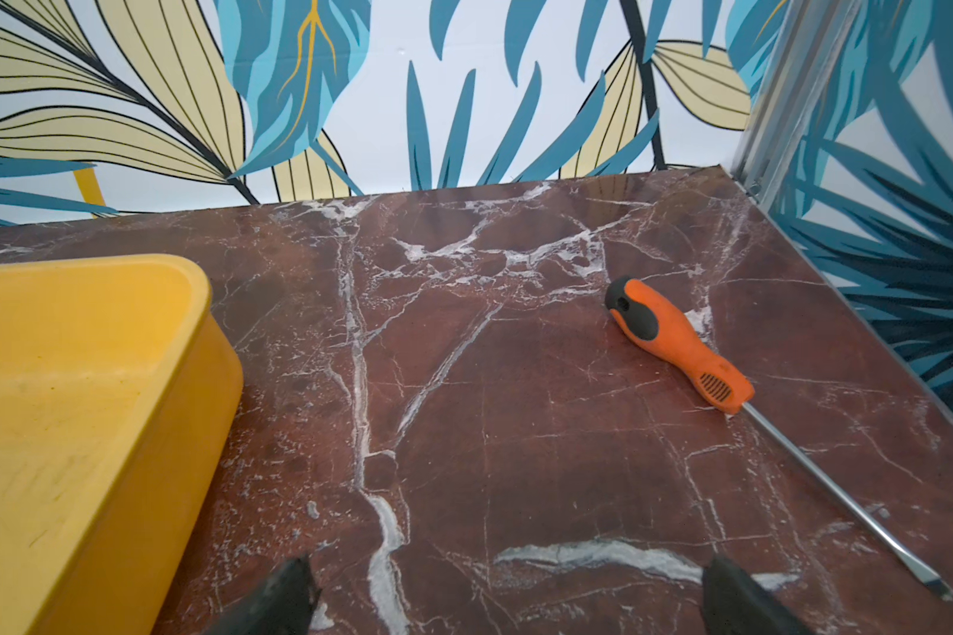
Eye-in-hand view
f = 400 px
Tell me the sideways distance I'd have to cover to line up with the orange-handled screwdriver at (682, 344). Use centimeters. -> Roughly 10.1 cm to the right.
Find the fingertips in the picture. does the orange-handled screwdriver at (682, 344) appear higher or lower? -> In the picture, the orange-handled screwdriver at (682, 344) appears higher than the fingertips.
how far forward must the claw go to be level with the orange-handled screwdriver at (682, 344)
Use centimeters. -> About 14.6 cm, forward only.
